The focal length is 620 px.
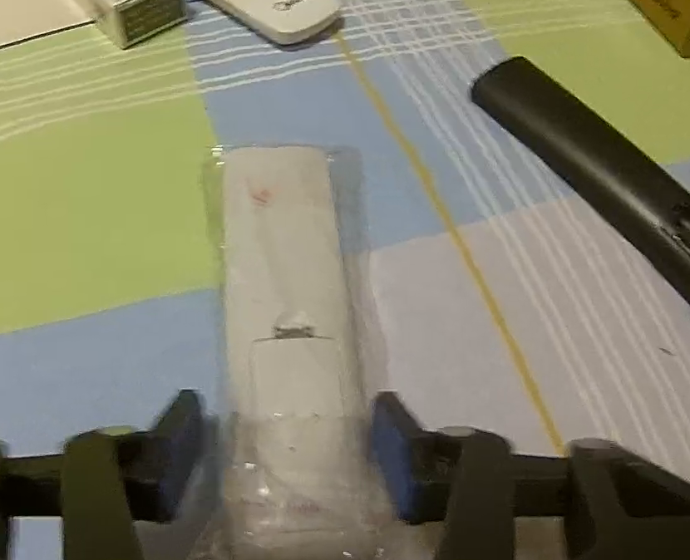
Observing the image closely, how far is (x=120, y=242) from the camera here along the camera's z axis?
21.0cm

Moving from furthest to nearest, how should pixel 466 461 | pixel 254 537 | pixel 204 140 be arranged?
pixel 204 140 → pixel 254 537 → pixel 466 461

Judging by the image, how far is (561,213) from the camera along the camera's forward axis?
22.9 centimetres

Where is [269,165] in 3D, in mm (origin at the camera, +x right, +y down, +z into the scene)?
(-26, -40, 215)

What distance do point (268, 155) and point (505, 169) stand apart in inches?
3.67

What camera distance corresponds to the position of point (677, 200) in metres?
0.218

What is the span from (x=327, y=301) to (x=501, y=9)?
20.7 centimetres

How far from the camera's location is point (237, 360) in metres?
0.172

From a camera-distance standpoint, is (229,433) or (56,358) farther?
(56,358)

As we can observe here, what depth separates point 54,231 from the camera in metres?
0.210

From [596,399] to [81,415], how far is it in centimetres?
16.4

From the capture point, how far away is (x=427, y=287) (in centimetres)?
20.8

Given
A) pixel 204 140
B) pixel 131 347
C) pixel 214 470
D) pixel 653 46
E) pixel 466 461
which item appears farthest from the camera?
pixel 653 46

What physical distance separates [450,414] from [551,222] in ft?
0.287

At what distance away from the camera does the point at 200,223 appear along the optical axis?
216mm

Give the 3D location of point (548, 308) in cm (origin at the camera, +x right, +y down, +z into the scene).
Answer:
(7.1, 1.0, 20.7)

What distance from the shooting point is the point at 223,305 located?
0.187 metres

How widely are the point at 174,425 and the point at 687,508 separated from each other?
0.095 metres

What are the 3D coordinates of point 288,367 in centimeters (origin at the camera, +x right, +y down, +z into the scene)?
(-1.5, 2.4, 16.8)

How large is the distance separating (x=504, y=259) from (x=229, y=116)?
0.403ft

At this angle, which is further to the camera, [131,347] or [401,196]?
[401,196]

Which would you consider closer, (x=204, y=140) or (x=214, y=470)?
(x=214, y=470)

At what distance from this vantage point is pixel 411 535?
159mm
